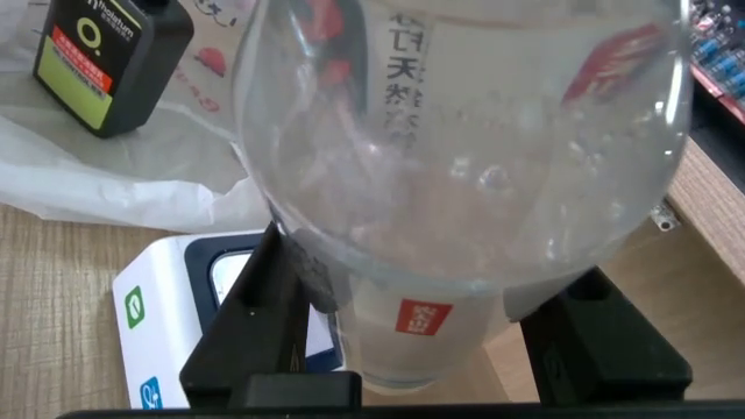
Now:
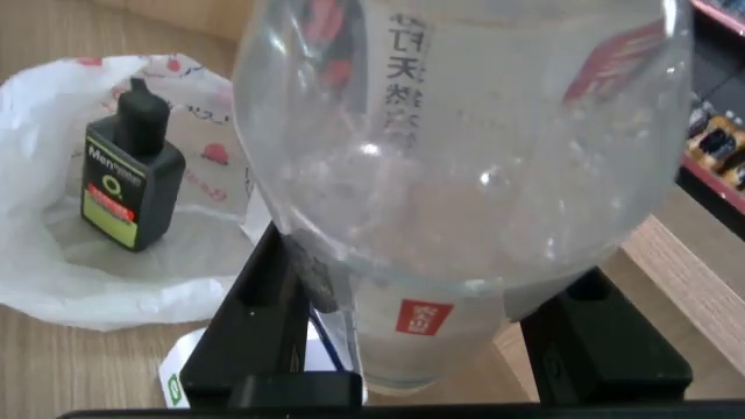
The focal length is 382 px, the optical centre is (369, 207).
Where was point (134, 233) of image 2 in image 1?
[105, 109]
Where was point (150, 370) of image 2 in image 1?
[101, 281]
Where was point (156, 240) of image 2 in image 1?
[129, 131]
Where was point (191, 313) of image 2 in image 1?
[168, 220]
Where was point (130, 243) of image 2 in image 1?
[97, 124]
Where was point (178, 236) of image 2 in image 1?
[158, 134]
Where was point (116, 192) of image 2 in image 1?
[94, 45]
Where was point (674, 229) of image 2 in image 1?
out of view
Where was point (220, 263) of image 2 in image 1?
[206, 177]
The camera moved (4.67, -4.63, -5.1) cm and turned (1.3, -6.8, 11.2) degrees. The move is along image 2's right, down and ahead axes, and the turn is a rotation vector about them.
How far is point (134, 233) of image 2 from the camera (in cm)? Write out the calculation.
Match in image 1: (105, 109)
Lens distortion: small
With the camera's turn undone = (105, 109) rotated by (-1.3, 6.8, -11.2) degrees = (156, 170)
Disparity in y = 170 - 233 = -63 px
Pixels from centre = 170 - 207 = -37 px
Depth = (focal length × move down - pixels from centre × move ahead) / disparity = (382 × (-4.63) - (-37) × (-5.1)) / (-63) = (-1768.66 - 188.7) / (-63) = -1957.36 / (-63) = 31.1 cm
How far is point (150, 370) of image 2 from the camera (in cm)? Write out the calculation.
Match in image 1: (101, 281)
Lens distortion: small
With the camera's turn undone = (101, 281) rotated by (-1.3, 6.8, -11.2) degrees = (181, 328)
Disparity in y = 328 - 370 = -42 px
Pixels from centre = 328 - 207 = 121 px
Depth = (focal length × move down - pixels from centre × move ahead) / disparity = (382 × (-4.63) - 121 × (-5.1)) / (-42) = (-1768.66 - (-617.1)) / (-42) = -1151.56 / (-42) = 27.4 cm
